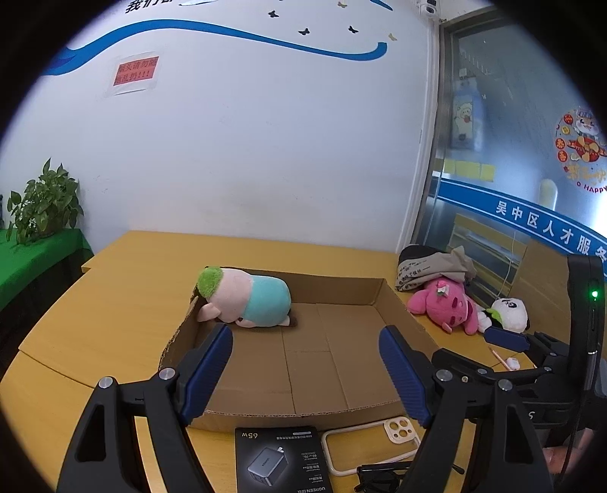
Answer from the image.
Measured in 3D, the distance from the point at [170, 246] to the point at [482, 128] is 53 inches.
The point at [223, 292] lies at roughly 15 inches from the camera.
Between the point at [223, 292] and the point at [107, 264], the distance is 21 inches.
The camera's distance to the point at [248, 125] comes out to 29 inches.
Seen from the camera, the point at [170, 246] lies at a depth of 30 inches.
